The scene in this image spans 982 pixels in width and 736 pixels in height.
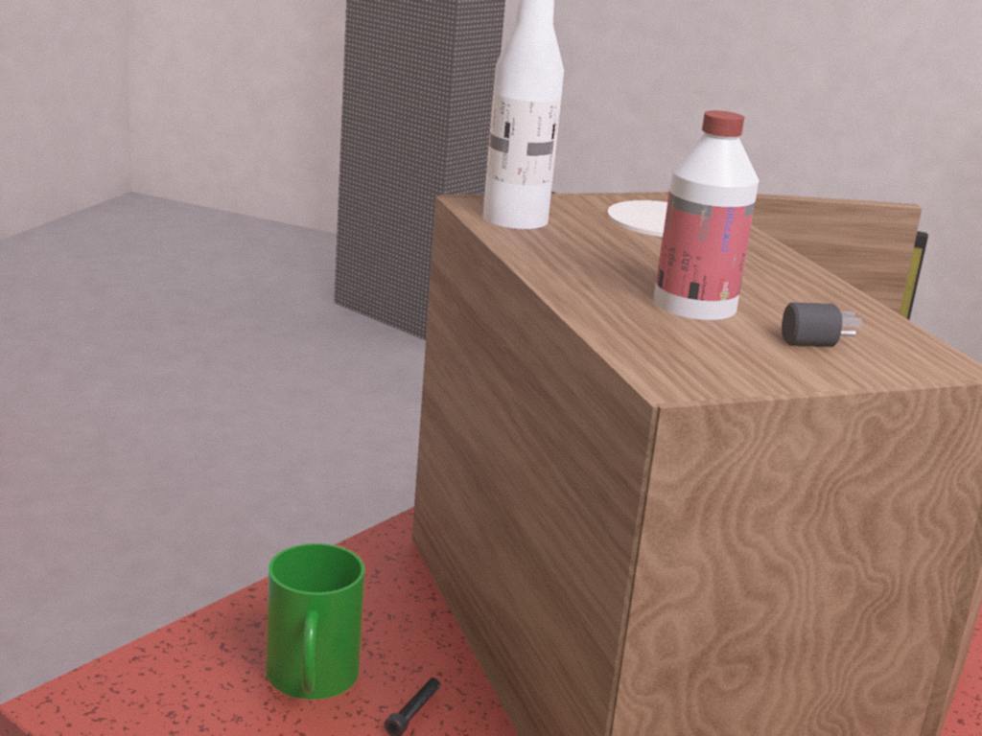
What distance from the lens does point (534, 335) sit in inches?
40.70

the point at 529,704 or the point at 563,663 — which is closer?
the point at 563,663

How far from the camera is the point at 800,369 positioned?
0.927m

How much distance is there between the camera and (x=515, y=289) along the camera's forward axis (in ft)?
3.503

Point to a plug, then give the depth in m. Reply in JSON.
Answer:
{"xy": [816, 324], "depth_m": 0.952}

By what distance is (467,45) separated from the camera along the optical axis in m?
3.800

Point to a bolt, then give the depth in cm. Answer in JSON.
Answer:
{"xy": [410, 708], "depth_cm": 112.0}

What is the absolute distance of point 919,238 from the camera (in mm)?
2637

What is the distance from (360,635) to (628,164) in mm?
3574

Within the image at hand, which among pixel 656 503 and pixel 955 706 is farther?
pixel 955 706

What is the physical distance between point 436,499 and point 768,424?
1.640 ft

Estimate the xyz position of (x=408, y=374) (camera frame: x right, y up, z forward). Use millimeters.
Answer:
(-245, -18, 3889)

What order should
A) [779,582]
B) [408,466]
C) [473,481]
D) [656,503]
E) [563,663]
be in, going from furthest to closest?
[408,466]
[473,481]
[563,663]
[779,582]
[656,503]

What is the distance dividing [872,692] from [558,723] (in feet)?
0.803

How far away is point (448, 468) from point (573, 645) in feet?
1.024

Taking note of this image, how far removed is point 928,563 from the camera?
0.984 m

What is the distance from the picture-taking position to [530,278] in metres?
1.058

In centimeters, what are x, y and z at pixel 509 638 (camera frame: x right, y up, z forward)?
(1.6, -23.3, 112.8)

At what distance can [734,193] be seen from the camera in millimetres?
967
